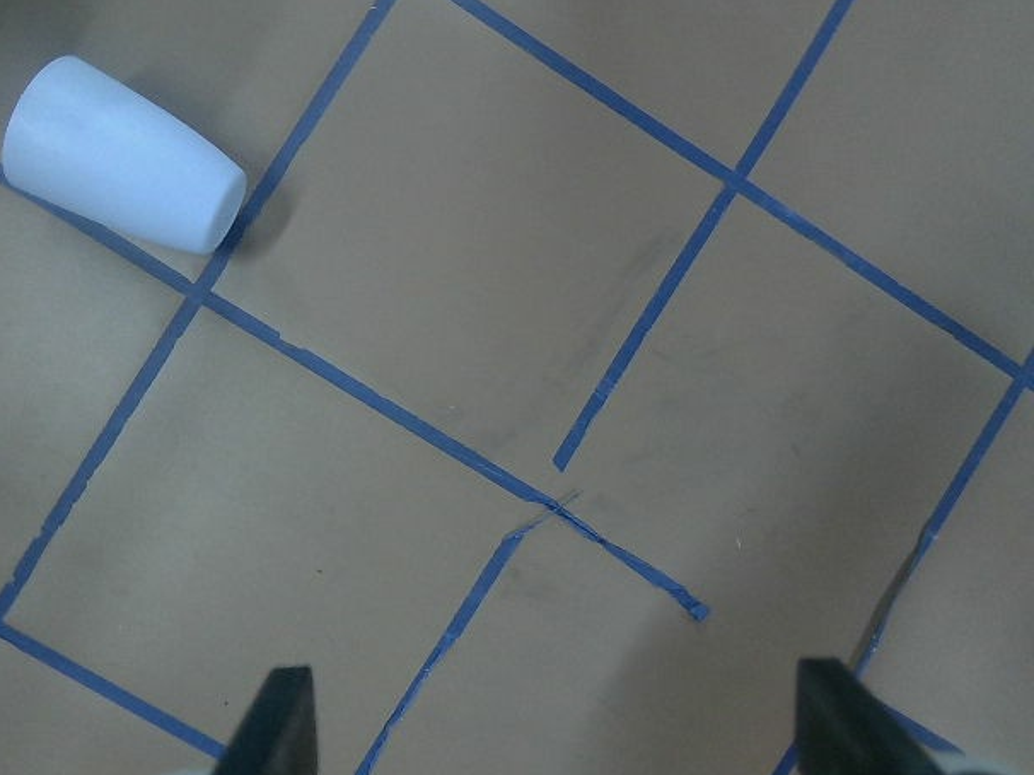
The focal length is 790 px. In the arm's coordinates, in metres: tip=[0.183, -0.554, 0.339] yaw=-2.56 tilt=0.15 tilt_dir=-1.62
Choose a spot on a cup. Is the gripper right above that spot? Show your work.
Cup: pixel (87, 145)
Going straight down, the gripper lands at: (464, 492)
Offset right in the picture: about -0.195 m
Offset up in the picture: about 0.193 m
Picture right, in the arm's axes = (cos(yaw), sin(yaw)) = (cos(-2.56), sin(-2.56)) = (-0.836, -0.549)
Picture up, in the arm's axes = (-sin(yaw), cos(yaw)) = (0.549, -0.836)
Move = offset right * picture right + offset up * picture up = -0.195 * (-0.836, -0.549) + 0.193 * (0.549, -0.836) = (0.269, -0.054) m
Goal = tip + move = (0.183, -0.554) + (0.269, -0.054) = (0.452, -0.608) m
Distance to move = sqrt(0.269^2 + (-0.054)^2) = 0.274 m
Lined up (within 0.02 m)? 0.274 >= 0.02, so no
